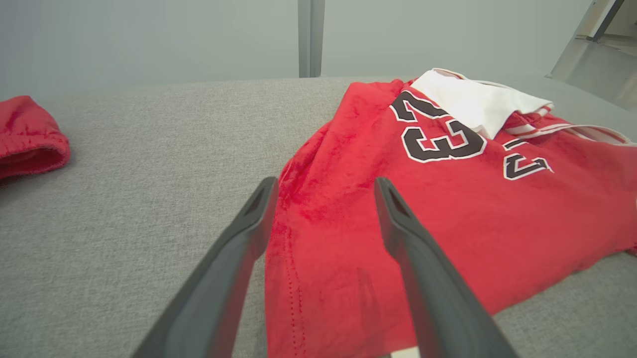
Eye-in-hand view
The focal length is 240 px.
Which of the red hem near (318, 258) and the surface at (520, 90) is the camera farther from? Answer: The surface at (520, 90)
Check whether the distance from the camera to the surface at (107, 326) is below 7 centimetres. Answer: No
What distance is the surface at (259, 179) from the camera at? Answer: 20.4 centimetres
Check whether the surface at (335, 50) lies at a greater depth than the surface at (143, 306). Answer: Yes
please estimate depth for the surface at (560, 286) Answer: 15.5 centimetres
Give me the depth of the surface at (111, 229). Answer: 16.4 centimetres
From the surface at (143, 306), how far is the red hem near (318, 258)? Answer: 10.3 centimetres
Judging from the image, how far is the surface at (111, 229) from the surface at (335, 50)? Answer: 69.2 centimetres
